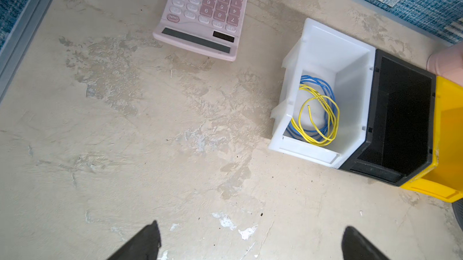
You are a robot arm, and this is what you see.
> Moving the white bin at pixel (337, 48) away from the photo's centre by pulling: which side is the puller on, left or right?
Options: right | left
right
> Is a small rightward camera yaw a good way to centre the white bin at pixel (337, 48)?
Options: yes | no
yes
